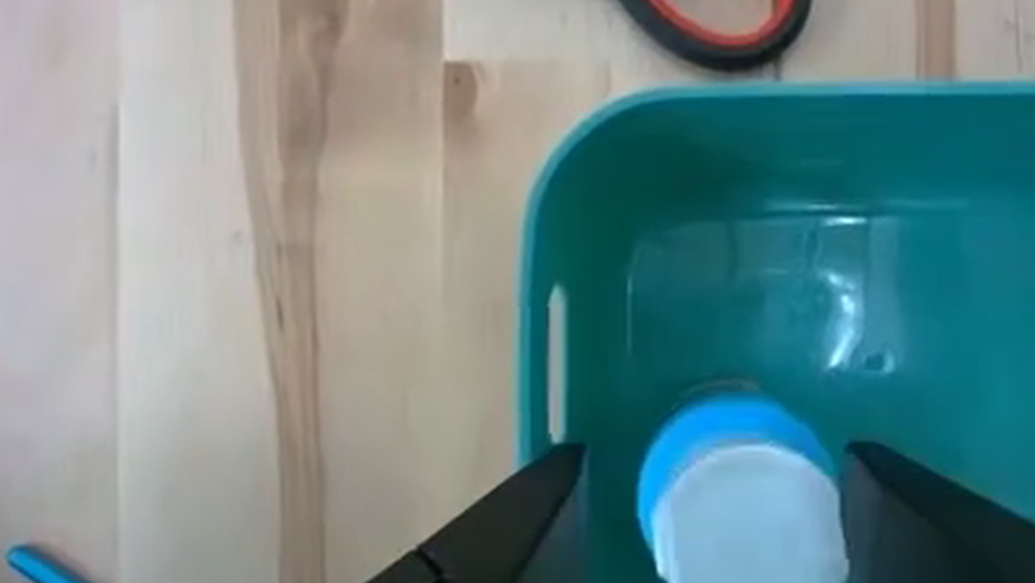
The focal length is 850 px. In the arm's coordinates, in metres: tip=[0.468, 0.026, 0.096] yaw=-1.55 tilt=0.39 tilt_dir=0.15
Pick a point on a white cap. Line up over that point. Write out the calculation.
White cap: at (742, 542)
Going straight down, the gripper lands at: (717, 469)
Offset right in the picture ≈ 0.003 m
Offset up in the picture ≈ -0.010 m
Picture right, in the arm's axes = (cos(yaw), sin(yaw)) = (cos(-1.55), sin(-1.55)) = (0.021, -1.000)
Picture up, in the arm's axes = (-sin(yaw), cos(yaw)) = (1.000, 0.021)
Move = offset right · picture right + offset up · picture up = 0.003 · (0.021, -1.000) + (-0.010) · (1.000, 0.021) = (-0.010, -0.003) m
Goal = tip + move = (0.468, 0.026) + (-0.010, -0.003) = (0.458, 0.023) m
Length of the move = √((-0.010)² + (-0.003)²) = 0.010 m
Lined up before the move (within 0.02 m)? 0.010 < 0.02, so yes
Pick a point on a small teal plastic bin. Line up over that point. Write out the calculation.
Small teal plastic bin: at (946, 101)
Going straight down, the gripper lands at: (717, 469)
Offset right in the picture ≈ 0.044 m
Offset up in the picture ≈ 0.062 m
Picture right, in the arm's axes = (cos(yaw), sin(yaw)) = (cos(-1.55), sin(-1.55)) = (0.021, -1.000)
Picture up, in the arm's axes = (-sin(yaw), cos(yaw)) = (1.000, 0.021)
Move = offset right · picture right + offset up · picture up = 0.044 · (0.021, -1.000) + 0.062 · (1.000, 0.021) = (0.063, -0.043) m
Goal = tip + move = (0.468, 0.026) + (0.063, -0.043) = (0.531, -0.017) m
Length of the move = √(0.063² + (-0.043)²) = 0.076 m
Lined up before the move (within 0.02 m)? 0.076 ≥ 0.02, so no
